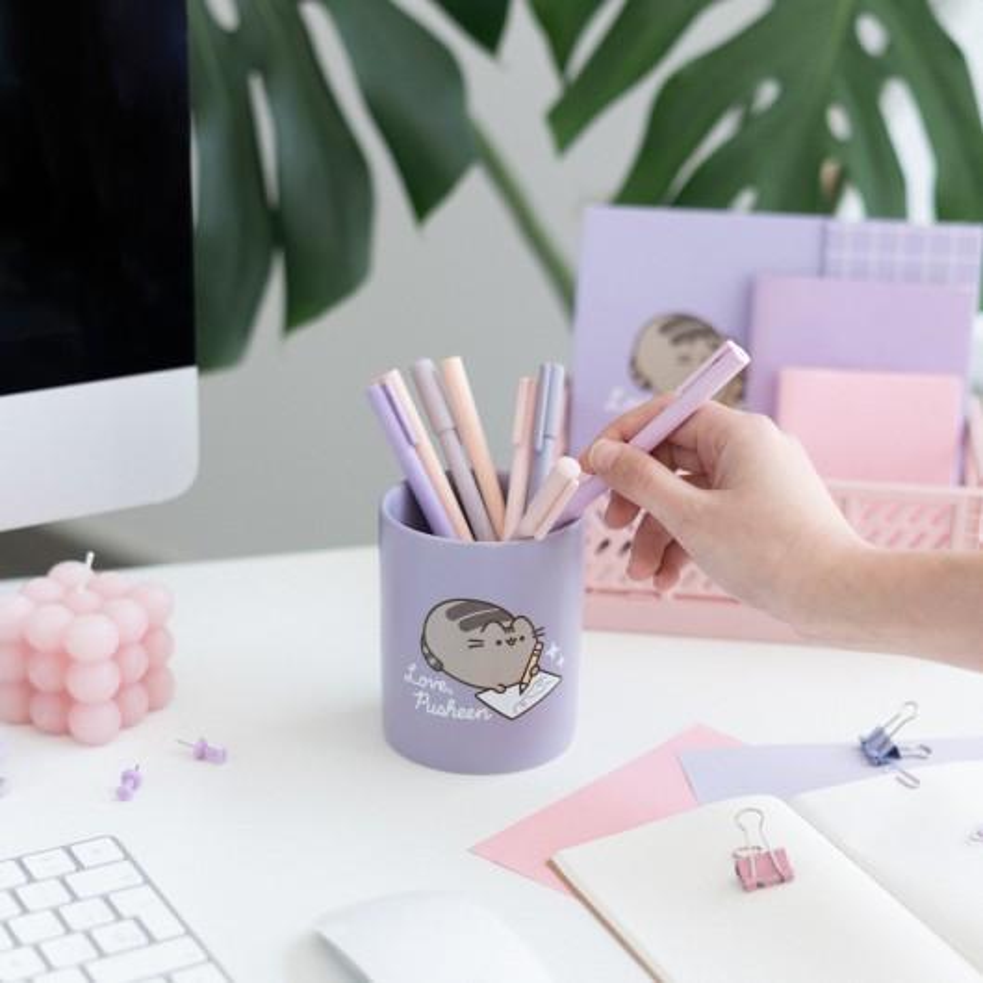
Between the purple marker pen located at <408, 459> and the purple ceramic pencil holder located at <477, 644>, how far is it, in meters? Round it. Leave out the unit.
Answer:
0.08
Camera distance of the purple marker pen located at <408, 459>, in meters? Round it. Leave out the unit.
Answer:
1.01
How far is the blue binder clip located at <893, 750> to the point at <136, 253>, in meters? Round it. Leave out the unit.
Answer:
0.37
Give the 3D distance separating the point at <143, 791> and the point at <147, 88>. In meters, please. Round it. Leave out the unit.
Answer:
0.29
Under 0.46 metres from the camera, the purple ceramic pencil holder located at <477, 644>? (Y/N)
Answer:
N
